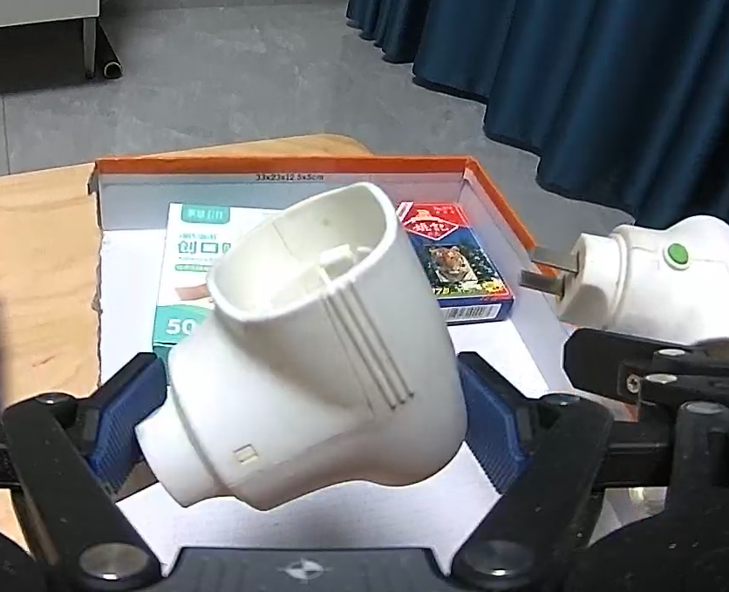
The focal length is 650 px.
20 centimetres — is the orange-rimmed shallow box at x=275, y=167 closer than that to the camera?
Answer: no
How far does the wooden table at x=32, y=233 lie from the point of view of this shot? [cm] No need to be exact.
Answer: 34 centimetres.
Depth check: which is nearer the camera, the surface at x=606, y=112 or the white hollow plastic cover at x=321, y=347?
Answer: The white hollow plastic cover at x=321, y=347, I think.
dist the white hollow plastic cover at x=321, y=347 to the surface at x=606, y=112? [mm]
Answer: That's roughly 1157 millimetres.
